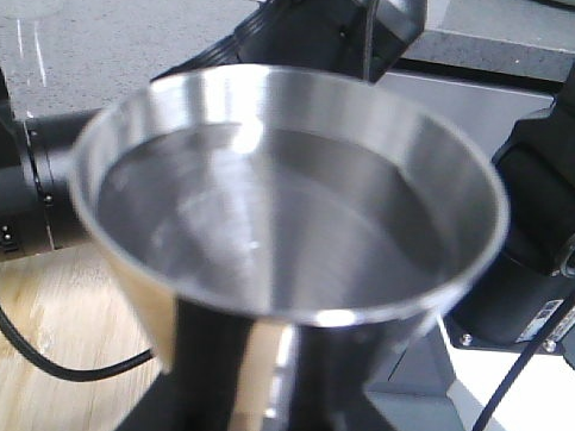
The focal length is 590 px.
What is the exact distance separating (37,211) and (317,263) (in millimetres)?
160

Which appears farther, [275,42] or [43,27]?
[43,27]

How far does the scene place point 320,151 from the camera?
0.103 meters

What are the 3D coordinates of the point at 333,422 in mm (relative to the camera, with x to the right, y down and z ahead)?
(6, 28, 80)

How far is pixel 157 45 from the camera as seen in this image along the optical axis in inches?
20.87

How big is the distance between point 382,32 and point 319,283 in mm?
163

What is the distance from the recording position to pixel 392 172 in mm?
100

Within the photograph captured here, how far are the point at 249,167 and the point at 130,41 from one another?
1.534 ft

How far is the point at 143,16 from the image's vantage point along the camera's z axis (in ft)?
1.873

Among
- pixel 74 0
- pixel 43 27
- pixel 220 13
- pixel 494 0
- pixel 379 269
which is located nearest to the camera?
pixel 379 269

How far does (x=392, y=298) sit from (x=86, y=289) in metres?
0.218

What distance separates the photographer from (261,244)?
0.340ft

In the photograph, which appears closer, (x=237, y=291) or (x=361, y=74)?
(x=237, y=291)

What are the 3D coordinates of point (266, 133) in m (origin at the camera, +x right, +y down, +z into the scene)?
(-0.004, -0.014, 0.102)

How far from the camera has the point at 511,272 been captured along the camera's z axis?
42.8cm

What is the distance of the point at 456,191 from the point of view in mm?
90

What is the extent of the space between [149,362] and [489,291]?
0.931ft

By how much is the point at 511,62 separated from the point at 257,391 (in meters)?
0.770

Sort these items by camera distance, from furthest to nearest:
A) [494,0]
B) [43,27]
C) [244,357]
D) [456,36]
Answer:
[494,0] → [456,36] → [43,27] → [244,357]

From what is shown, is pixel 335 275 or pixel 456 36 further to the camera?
pixel 456 36

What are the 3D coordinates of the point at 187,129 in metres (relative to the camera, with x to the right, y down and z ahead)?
(-0.016, -0.014, 0.096)

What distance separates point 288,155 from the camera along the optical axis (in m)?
0.103

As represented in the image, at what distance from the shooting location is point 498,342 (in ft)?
1.552
